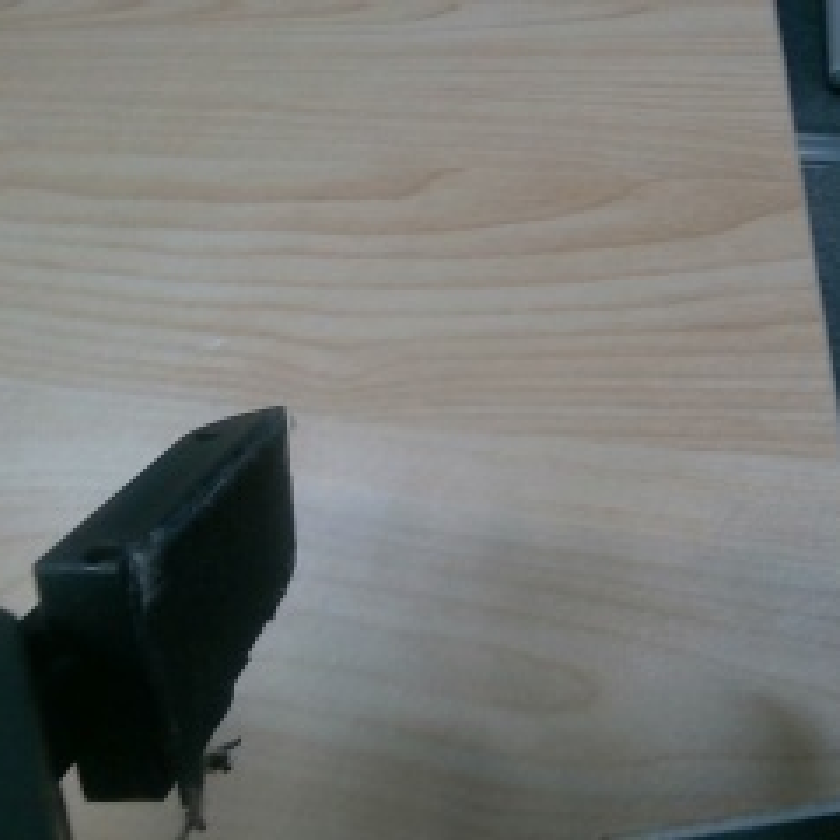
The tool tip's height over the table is 2.8 cm.
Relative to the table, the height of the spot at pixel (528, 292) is 0.0 cm.
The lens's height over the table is 12.2 cm.
